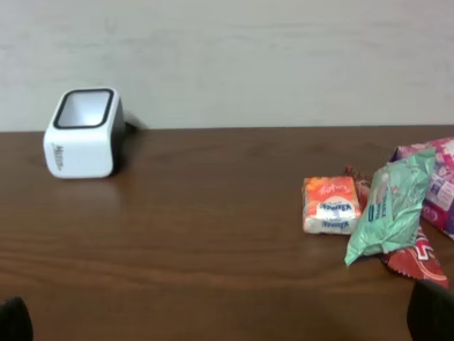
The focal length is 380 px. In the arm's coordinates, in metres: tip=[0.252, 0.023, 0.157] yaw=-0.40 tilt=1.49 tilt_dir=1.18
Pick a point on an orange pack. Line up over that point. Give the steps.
Orange pack: pixel (332, 209)
Where the gripper would land: below the picture
Error right in the picture ≈ 0.111 m
Error up in the picture ≈ 0.243 m
Picture right, in the arm's axes = (cos(yaw), sin(yaw)) = (cos(-0.40), sin(-0.40)) = (0.921, -0.389)
Picture up, in the arm's axes = (-sin(yaw), cos(yaw)) = (0.389, 0.921)
Move = error right * picture right + error up * picture up = 0.111 * (0.921, -0.389) + 0.243 * (0.389, 0.921) = (0.197, 0.181) m
New position = tip + move = (0.252, 0.023) + (0.197, 0.181) = (0.449, 0.204) m
Distance to move = sqrt(0.197^2 + 0.181^2) = 0.268 m
Lined up before moving (within 0.02 m)? 0.268 >= 0.02, so no
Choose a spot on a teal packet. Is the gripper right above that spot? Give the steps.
Teal packet: pixel (386, 232)
Where the gripper would land: below the picture
Error right in the picture ≈ 0.141 m
Error up in the picture ≈ 0.189 m
Picture right, in the arm's axes = (cos(yaw), sin(yaw)) = (cos(-0.40), sin(-0.40)) = (0.921, -0.389)
Picture up, in the arm's axes = (-sin(yaw), cos(yaw)) = (0.389, 0.921)
Move = error right * picture right + error up * picture up = 0.141 * (0.921, -0.389) + 0.189 * (0.389, 0.921) = (0.203, 0.119) m
New position = tip + move = (0.252, 0.023) + (0.203, 0.119) = (0.455, 0.142) m
Distance to move = sqrt(0.203^2 + 0.119^2) = 0.235 m
Lined up (within 0.02 m)? 0.235 >= 0.02, so no
